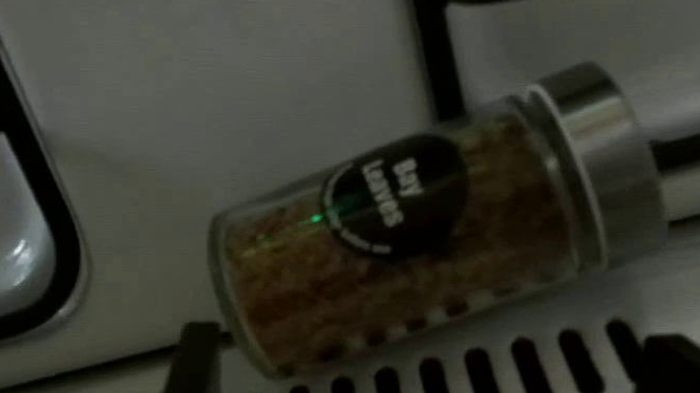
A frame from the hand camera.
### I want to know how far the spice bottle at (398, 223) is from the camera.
Looks like 6.3 inches.

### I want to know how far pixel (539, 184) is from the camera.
Looks like 6.4 inches.

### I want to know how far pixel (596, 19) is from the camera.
Looks like 8.0 inches.

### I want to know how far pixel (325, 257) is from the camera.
Looks like 6.4 inches.

